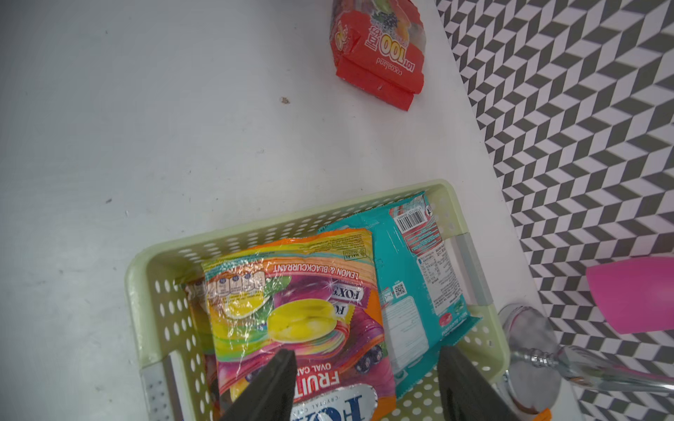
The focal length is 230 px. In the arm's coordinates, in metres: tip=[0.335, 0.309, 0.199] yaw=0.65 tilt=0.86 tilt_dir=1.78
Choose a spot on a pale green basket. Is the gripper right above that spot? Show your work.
Pale green basket: pixel (167, 344)
Where the gripper would land: (301, 326)
Error right in the picture ~ -0.085 m
Error up in the picture ~ -0.008 m
Picture right, in the arm's axes = (cos(yaw), sin(yaw)) = (cos(0.65), sin(0.65)) = (0.796, 0.605)
Picture up, in the arm's axes = (-sin(yaw), cos(yaw)) = (-0.605, 0.796)
Move = error right * picture right + error up * picture up = -0.085 * (0.796, 0.605) + (-0.008) * (-0.605, 0.796) = (-0.063, -0.058) m
Target = tip + move = (0.335, 0.309) + (-0.063, -0.058) = (0.272, 0.251) m
Distance to move = sqrt((-0.063)**2 + (-0.058)**2) = 0.086 m
Lined up (within 0.02 m)? 0.086 >= 0.02, so no
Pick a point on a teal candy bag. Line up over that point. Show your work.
Teal candy bag: pixel (424, 312)
Where the gripper would land: (301, 326)
Error right in the picture ~ 0.137 m
Error up in the picture ~ 0.007 m
Picture right, in the arm's axes = (cos(yaw), sin(yaw)) = (cos(0.65), sin(0.65)) = (0.796, 0.605)
Picture up, in the arm's axes = (-sin(yaw), cos(yaw)) = (-0.605, 0.796)
Move = error right * picture right + error up * picture up = 0.137 * (0.796, 0.605) + 0.007 * (-0.605, 0.796) = (0.105, 0.088) m
Target = tip + move = (0.335, 0.309) + (0.105, 0.088) = (0.440, 0.397) m
Distance to move = sqrt(0.105**2 + 0.088**2) = 0.137 m
Already lined up (within 0.02 m)? 0.137 >= 0.02, so no
